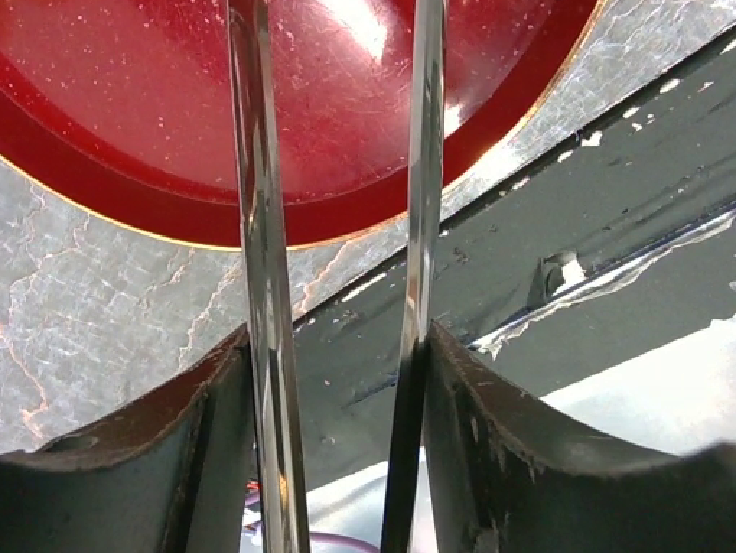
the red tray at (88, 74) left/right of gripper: left
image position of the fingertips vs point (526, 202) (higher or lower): lower
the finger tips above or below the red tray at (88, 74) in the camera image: below
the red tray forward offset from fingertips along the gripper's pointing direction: 144 mm
